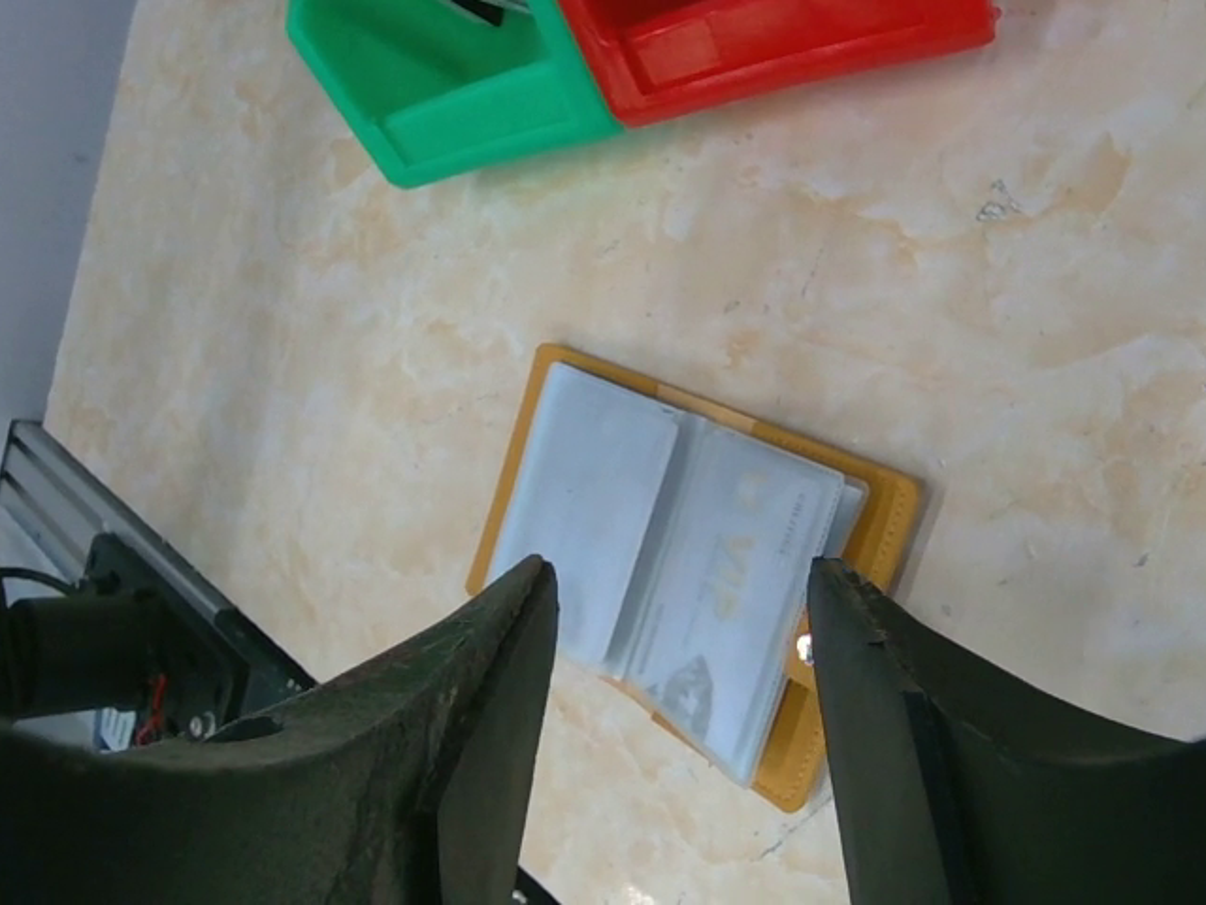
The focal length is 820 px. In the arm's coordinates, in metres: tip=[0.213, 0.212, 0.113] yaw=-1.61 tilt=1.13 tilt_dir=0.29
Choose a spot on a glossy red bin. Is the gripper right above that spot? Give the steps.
Glossy red bin: at (681, 55)
Spot straight below the gripper: (892, 578)
Error right in the picture ~ -0.043 m
Error up in the picture ~ 0.154 m
Picture right, in the arm's axes = (cos(yaw), sin(yaw)) = (cos(-1.61), sin(-1.61)) = (-0.039, -0.999)
Picture up, in the arm's axes = (-sin(yaw), cos(yaw)) = (0.999, -0.039)
Move = error right * picture right + error up * picture up = -0.043 * (-0.039, -0.999) + 0.154 * (0.999, -0.039) = (0.156, 0.037) m
Goal = tip + move = (0.213, 0.212) + (0.156, 0.037) = (0.369, 0.249) m
Distance to move = sqrt(0.156**2 + 0.037**2) = 0.160 m
Lined up (within 0.02 m)? 0.160 >= 0.02, so no
